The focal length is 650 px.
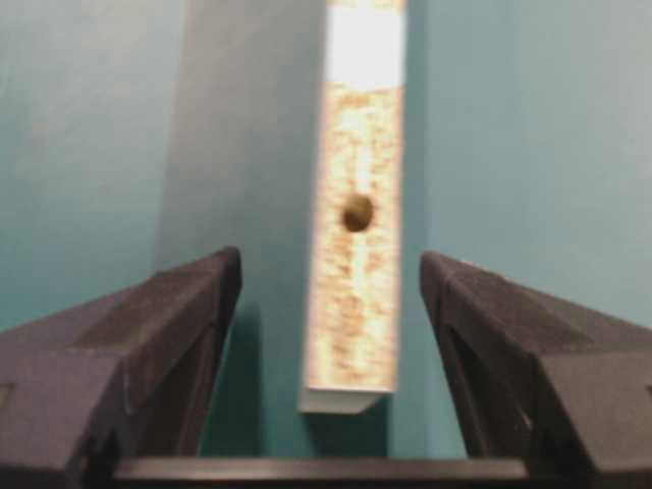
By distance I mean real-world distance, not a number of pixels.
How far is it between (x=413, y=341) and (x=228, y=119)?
0.281 feet

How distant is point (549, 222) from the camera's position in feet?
0.66

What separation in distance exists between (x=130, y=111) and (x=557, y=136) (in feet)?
0.45

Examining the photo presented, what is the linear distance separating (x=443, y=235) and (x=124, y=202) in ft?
0.31

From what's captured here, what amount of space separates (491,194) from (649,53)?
0.259 feet

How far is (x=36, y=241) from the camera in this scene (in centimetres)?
18.2

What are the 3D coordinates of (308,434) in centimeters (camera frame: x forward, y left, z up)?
(17.0, 0.2, -5.1)

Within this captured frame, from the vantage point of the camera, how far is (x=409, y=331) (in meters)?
0.18

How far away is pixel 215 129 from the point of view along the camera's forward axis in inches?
7.71

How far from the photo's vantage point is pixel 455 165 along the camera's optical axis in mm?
202

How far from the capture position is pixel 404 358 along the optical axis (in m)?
0.18

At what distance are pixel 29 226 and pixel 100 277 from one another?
0.03 m

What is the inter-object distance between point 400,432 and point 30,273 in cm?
11.0

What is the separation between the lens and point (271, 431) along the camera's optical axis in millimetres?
170

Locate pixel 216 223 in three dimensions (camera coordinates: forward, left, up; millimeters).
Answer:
(187, 28, 5)

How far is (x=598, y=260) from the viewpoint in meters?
0.20

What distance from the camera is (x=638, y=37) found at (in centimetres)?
22.1

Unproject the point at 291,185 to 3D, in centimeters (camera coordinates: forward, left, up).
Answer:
(19.1, 0.7, 1.6)
